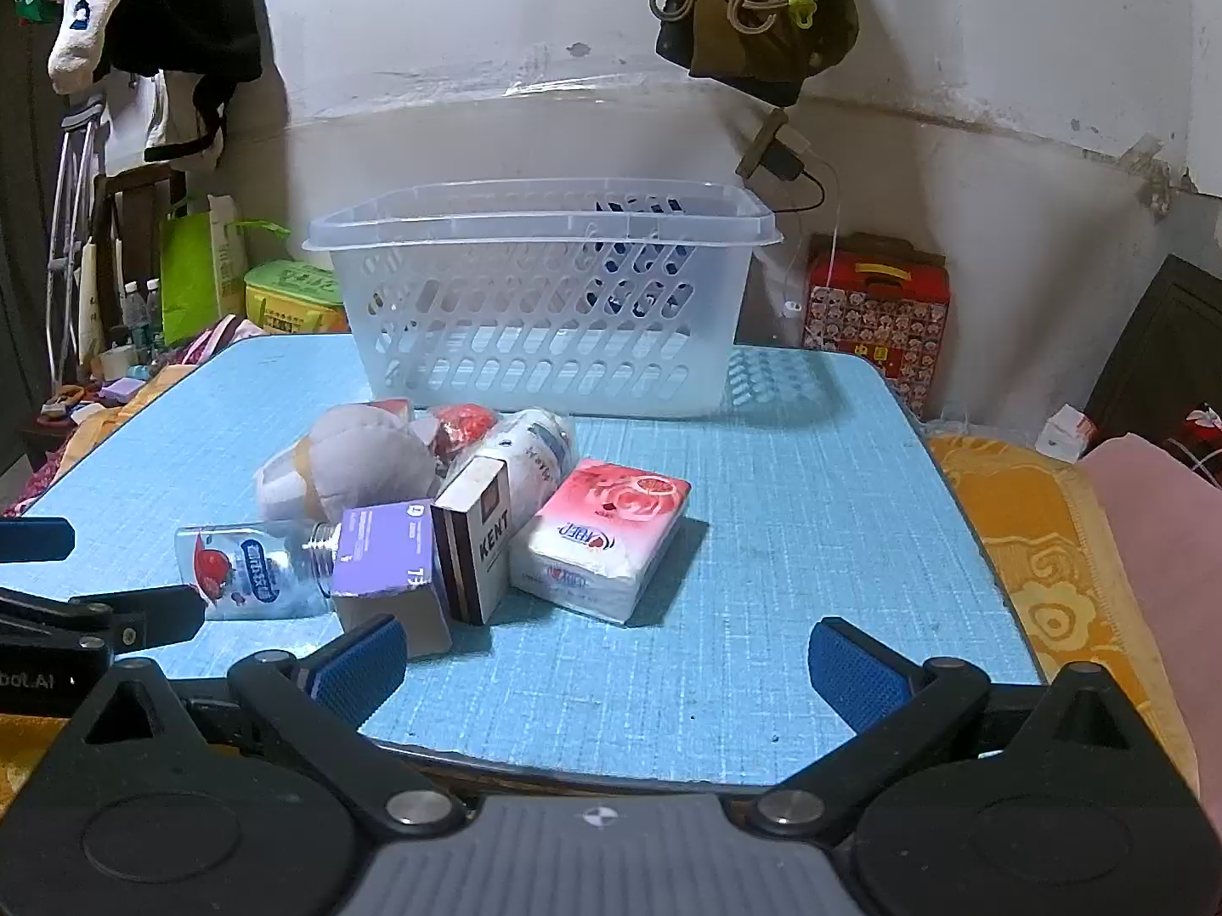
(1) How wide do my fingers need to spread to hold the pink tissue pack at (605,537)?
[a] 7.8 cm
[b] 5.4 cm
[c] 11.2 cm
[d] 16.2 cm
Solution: b
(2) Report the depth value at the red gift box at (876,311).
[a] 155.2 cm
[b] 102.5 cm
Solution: b
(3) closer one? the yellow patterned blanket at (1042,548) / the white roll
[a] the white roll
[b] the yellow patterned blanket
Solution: a
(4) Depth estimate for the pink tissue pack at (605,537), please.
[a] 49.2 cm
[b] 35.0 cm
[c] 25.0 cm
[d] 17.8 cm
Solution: c
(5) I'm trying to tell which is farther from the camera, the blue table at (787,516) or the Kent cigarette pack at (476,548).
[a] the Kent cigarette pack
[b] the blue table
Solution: b
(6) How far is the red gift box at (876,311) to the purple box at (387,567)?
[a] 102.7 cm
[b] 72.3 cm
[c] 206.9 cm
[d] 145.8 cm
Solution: a
